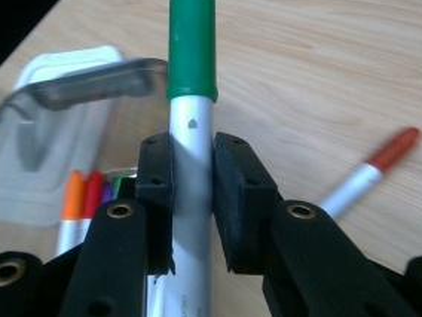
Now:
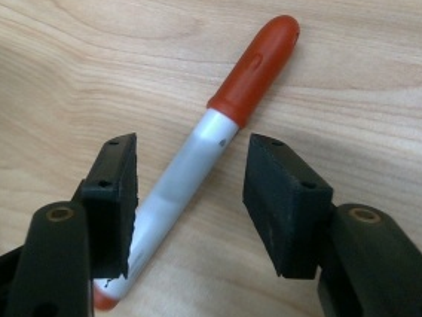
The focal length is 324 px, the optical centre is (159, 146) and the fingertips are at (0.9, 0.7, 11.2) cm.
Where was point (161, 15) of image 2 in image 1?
[335, 110]
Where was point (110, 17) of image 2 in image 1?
[305, 105]
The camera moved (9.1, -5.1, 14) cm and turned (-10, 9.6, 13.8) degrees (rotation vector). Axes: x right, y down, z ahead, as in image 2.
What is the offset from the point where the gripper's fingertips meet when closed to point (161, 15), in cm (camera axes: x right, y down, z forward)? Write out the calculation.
Match in image 1: (335, 110)
Lens distortion: small
With the camera's turn undone = (335, 110) rotated by (10, -9.6, -13.8) degrees = (257, 22)
Disparity in x = 257 - 161 = 96 px
Pixels from centre = 257 - 159 = 98 px
Depth = (focal length × move right - pixels from centre × move ahead) / disparity = (324 × 9.1 - 98 × 14) / 96 = (2948.4 - 1372) / 96 = 1576.4 / 96 = 16.4 cm
Right of the camera = (x - centre x) × depth / focal length = (161 - 159) × 16.4 / 324 = 0.1 cm
Down from the camera = (y - centre y) × depth / focal length = (15 - 146) × 16.4 / 324 = -6.6 cm
Offset = (right, down, depth) - fingertips = (0.1, -6.6, 16.4) - (0.9, 0.7, 11.2) = (-0.8, -7.3, 5.2) cm
Between the fingers? no
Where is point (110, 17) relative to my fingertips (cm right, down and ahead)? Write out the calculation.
Match in image 1: (305, 105)
Lens distortion: small
With the camera's turn undone = (305, 105) rotated by (10, -9.6, -13.8) degrees = (229, 23)
Disparity in x = 229 - 110 = 119 px
Pixels from centre = 229 - 159 = 70 px
Depth = (focal length × move right - pixels from centre × move ahead) / disparity = (324 × 9.1 - 70 × 14) / 119 = (2948.4 - 980) / 119 = 1968.4 / 119 = 16.5 cm
Right of the camera = (x - centre x) × depth / focal length = (110 - 159) × 16.5 / 324 = -2.5 cm
Down from the camera = (y - centre y) × depth / focal length = (17 - 146) × 16.5 / 324 = -6.6 cm
Offset = (right, down, depth) - fingertips = (-2.5, -6.6, 16.5) - (0.9, 0.7, 11.2) = (-3.4, -7.3, 5.3) cm
Between the fingers? no
